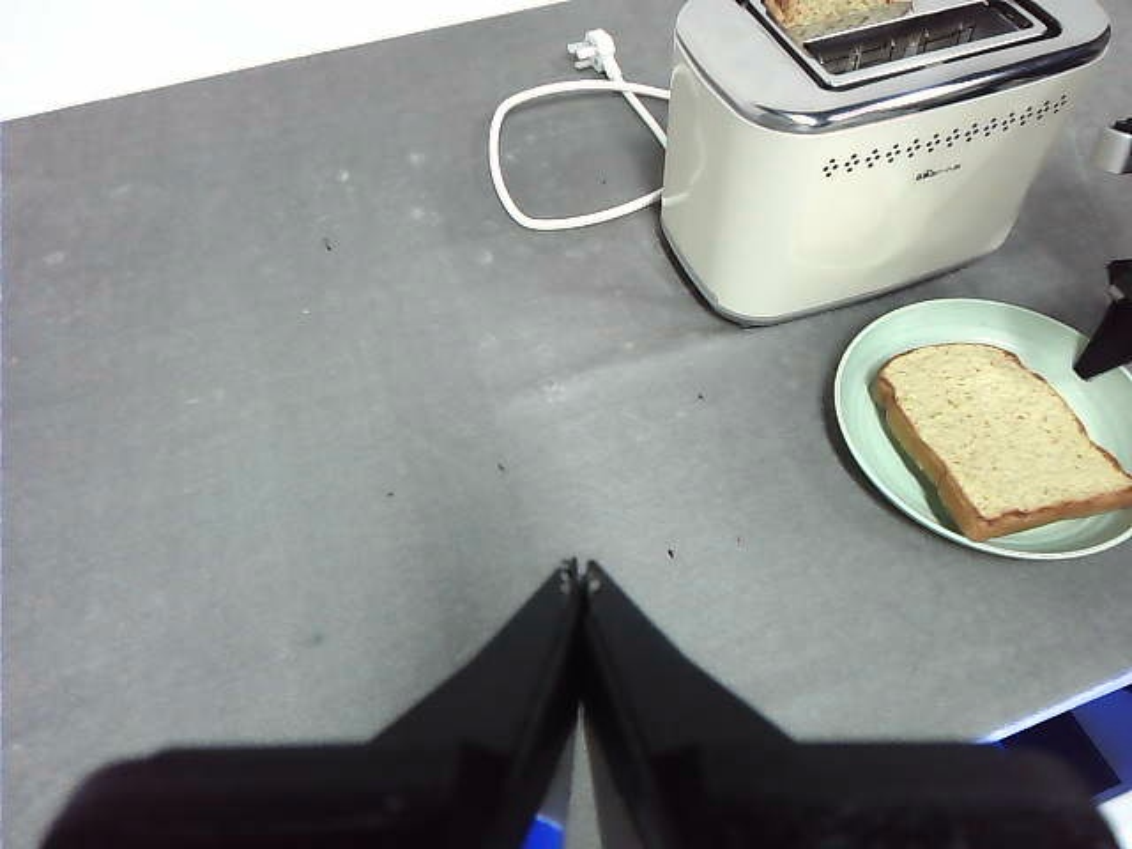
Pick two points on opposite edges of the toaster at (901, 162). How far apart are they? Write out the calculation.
True span ≈ 24.4 cm
Endpoints: (664, 162), (1042, 162)
Span in pixels = 1042 - 664 = 378 px
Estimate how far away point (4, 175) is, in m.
0.713
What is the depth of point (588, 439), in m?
0.535
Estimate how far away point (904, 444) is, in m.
0.508
